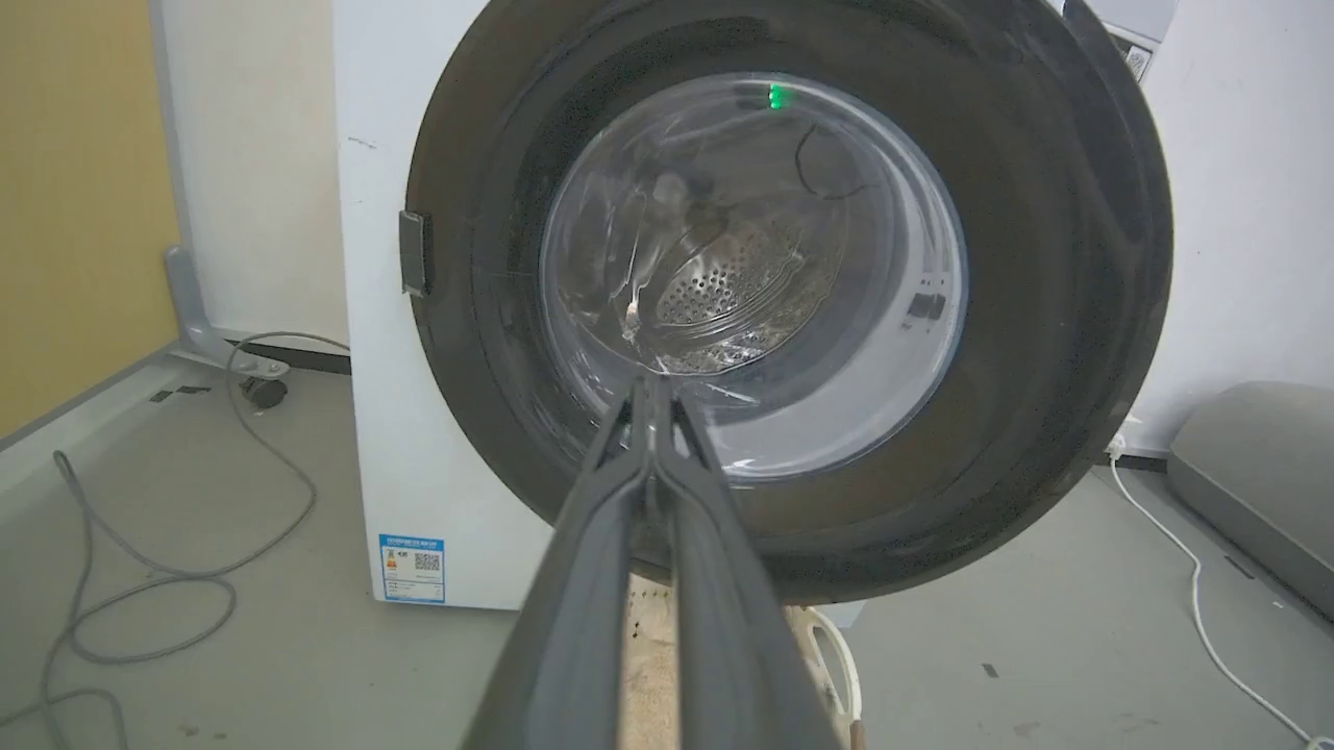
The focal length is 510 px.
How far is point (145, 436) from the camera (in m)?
0.813
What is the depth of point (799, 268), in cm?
49.1
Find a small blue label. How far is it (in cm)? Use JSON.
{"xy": [410, 553], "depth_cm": 57.2}
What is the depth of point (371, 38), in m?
0.345
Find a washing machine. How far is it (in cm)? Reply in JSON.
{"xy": [808, 204], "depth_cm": 45.6}
